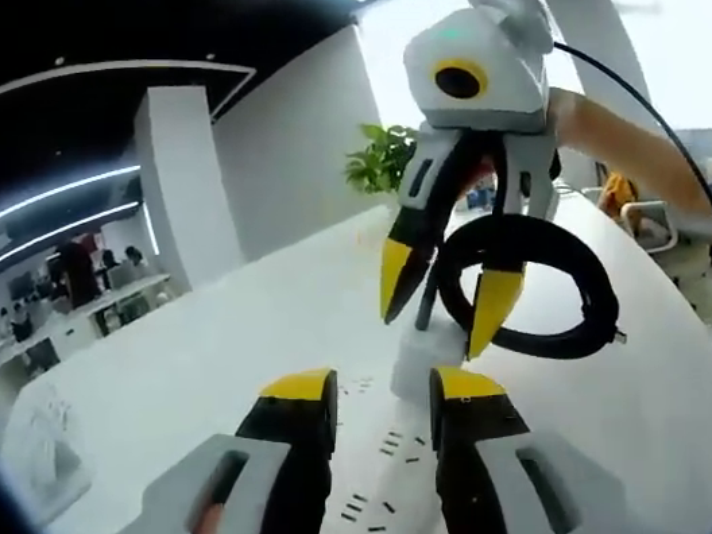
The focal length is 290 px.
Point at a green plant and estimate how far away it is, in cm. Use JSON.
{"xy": [384, 155], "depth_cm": 91.1}
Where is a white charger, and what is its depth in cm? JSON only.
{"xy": [414, 364], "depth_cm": 15.6}
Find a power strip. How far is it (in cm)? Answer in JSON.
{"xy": [384, 473], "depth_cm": 13.2}
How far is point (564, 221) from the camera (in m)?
0.509
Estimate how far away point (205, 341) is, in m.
0.403
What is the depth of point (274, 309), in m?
0.488
